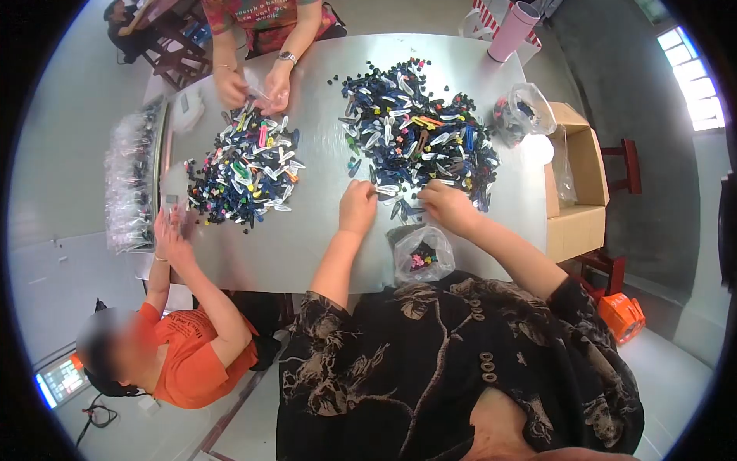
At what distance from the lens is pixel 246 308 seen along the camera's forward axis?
1001 millimetres

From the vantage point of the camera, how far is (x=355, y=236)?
0.455 metres

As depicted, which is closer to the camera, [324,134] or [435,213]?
[435,213]

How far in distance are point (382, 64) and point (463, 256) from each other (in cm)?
56.2

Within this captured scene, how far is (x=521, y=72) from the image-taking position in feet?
1.610

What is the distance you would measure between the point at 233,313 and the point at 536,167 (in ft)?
2.864

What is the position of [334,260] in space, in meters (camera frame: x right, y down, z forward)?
(-0.064, 0.056, 0.436)

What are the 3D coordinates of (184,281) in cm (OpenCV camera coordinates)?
(-47.0, 12.6, 46.6)

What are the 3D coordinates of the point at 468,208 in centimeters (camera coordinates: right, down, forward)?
(17.4, -3.9, 39.0)

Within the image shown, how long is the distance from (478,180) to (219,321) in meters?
0.716

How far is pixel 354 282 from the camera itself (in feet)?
2.016

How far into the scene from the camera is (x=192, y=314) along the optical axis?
0.607m

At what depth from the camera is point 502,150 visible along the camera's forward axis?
509 millimetres

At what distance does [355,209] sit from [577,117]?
92.2cm

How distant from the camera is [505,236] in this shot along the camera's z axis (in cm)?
35.0

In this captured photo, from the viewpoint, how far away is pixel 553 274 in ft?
0.968

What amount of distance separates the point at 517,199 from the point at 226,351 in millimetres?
835

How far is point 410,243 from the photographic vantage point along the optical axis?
40.8 cm

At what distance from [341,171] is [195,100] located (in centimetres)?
60.0
